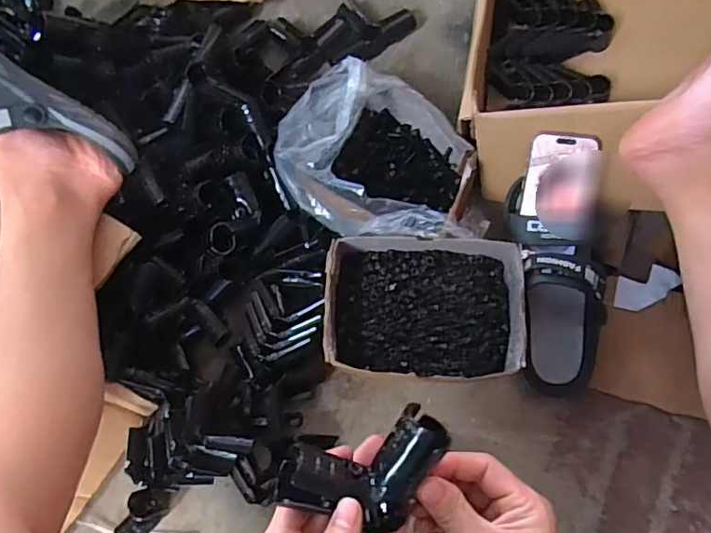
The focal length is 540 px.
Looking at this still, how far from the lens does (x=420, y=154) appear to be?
2.306 ft

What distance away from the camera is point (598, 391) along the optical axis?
2.014 ft

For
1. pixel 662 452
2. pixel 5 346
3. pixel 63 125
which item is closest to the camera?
pixel 5 346

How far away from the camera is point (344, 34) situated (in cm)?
75.8

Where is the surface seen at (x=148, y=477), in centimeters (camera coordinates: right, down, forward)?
(-22.8, 23.3, 59.8)

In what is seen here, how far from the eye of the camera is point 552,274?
22.27 inches

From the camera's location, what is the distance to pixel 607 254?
627mm

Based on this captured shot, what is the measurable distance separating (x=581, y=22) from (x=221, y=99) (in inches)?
17.64

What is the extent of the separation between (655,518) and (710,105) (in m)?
0.44

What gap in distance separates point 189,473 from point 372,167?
0.42 meters

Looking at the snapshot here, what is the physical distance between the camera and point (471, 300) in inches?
24.20

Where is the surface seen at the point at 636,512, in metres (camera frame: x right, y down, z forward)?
(0.313, 0.273, 0.593)

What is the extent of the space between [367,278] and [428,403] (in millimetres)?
164

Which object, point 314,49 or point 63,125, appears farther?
point 314,49

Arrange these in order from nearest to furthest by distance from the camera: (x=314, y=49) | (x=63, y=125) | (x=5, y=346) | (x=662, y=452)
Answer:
1. (x=5, y=346)
2. (x=63, y=125)
3. (x=662, y=452)
4. (x=314, y=49)

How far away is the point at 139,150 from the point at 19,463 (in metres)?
0.34

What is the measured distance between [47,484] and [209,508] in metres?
0.23

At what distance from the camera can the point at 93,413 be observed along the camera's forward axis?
1.596ft

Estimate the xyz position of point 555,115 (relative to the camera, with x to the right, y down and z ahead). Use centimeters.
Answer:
(21.4, -16.1, 57.2)

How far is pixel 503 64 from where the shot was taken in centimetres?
69.0

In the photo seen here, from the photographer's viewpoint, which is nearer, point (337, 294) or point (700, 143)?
point (700, 143)

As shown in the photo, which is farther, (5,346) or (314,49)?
(314,49)

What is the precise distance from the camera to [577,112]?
573 mm
